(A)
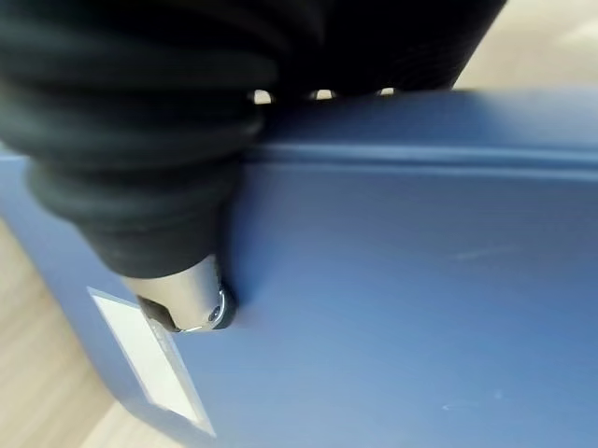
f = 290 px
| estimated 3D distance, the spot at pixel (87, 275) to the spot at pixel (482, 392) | 6.6in |
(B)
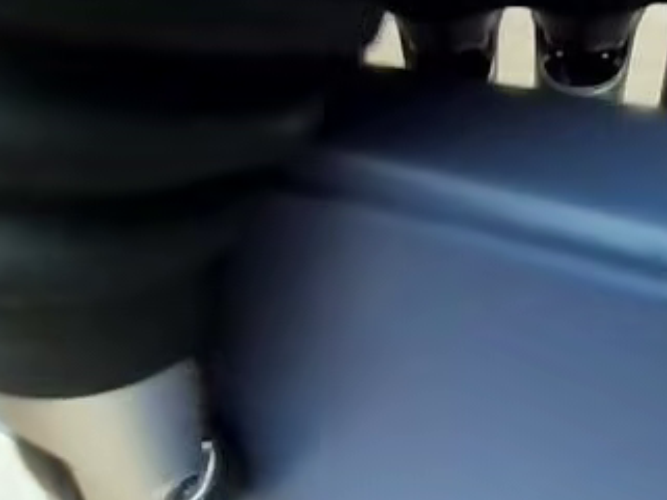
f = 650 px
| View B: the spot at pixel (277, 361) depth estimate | 3.4in |
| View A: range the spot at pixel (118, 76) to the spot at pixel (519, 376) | 4.0in |
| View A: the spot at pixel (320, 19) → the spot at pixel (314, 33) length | 0.1in |
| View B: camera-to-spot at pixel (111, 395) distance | 3.2in |
